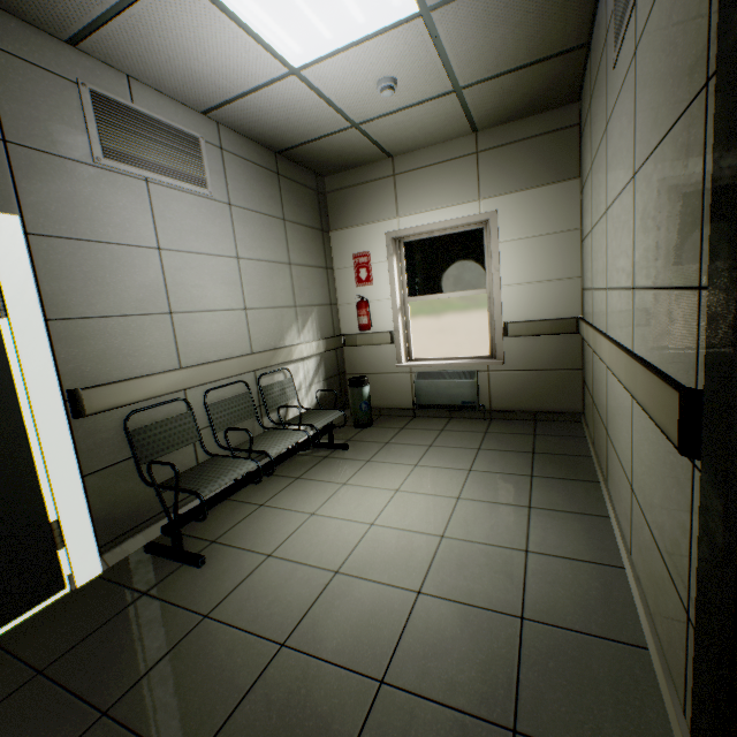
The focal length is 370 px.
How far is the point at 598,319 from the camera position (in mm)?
2816

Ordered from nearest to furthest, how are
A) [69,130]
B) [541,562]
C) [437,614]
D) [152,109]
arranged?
[437,614] → [541,562] → [69,130] → [152,109]

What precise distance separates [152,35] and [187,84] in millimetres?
501

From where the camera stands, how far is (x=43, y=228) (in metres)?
2.16

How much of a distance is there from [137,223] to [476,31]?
273 cm

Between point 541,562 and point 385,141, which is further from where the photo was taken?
point 385,141

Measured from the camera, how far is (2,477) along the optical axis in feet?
6.44

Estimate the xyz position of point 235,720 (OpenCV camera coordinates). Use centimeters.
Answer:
(-51, 134, 140)

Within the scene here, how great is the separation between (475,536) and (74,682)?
6.99ft

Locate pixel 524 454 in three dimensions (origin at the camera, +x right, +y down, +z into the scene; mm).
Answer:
(1473, 810, 3479)

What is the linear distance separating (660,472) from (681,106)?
119 cm

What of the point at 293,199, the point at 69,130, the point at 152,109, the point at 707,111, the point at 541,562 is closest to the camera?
the point at 707,111

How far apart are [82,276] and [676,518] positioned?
127 inches

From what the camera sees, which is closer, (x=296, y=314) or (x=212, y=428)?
(x=212, y=428)

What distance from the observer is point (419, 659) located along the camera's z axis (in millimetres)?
1568

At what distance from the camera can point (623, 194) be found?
1.83 meters

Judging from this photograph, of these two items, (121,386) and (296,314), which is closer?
(121,386)

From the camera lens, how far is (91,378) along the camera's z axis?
2.37 m

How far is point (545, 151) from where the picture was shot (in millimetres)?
3855

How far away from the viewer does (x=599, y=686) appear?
4.55 feet

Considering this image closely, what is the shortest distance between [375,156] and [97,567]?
4.69m

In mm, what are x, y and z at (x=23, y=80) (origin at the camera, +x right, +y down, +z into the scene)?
(-1961, -1641, 2096)

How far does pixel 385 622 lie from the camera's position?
1.77m
